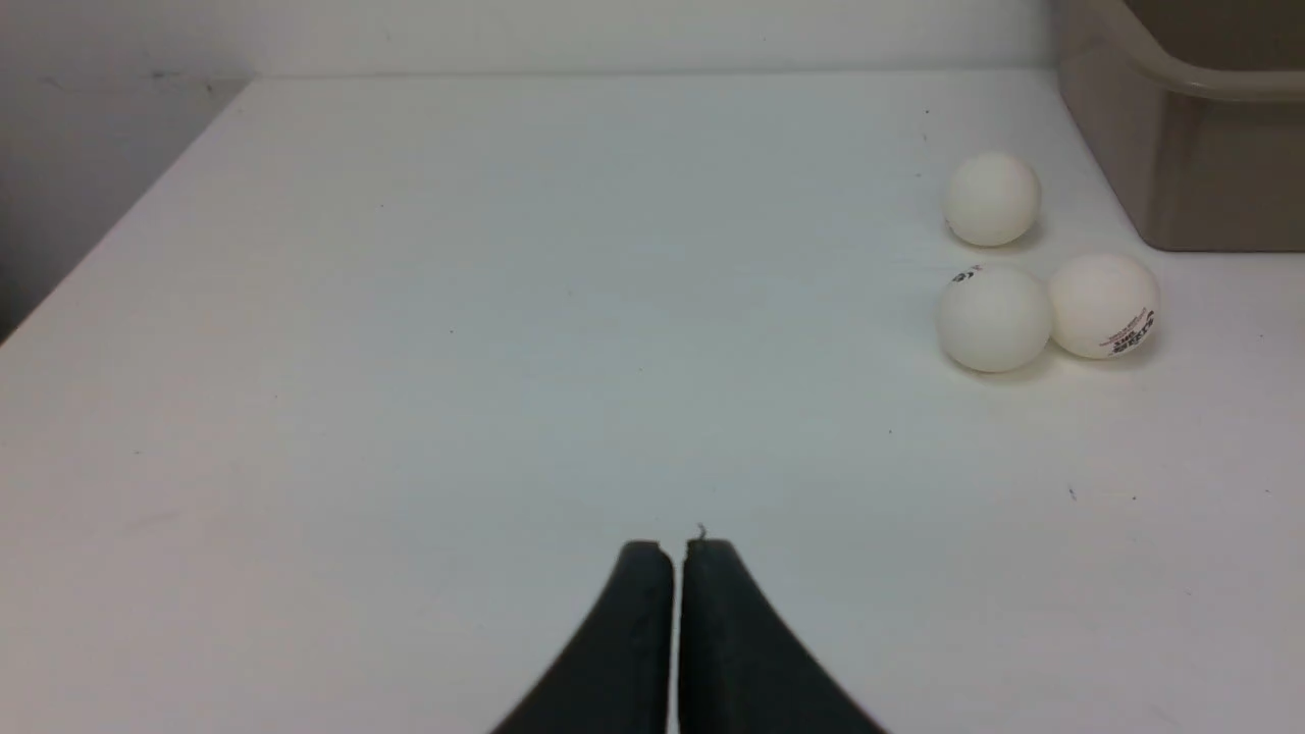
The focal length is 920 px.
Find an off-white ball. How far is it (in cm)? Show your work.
Location: (1103, 289)
Edge pixels: (1099, 254), (1111, 356)
Size in pixels = sqrt((1111 - 1099)^2 + (356 - 254)^2) = 103 px
Physical size: about 3.8 cm
Depth = focal length * physical size / size in pixels = 920 * 3.8 / 103 = 33.9 cm
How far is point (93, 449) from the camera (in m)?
0.34
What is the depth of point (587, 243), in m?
0.43
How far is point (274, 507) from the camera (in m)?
0.32
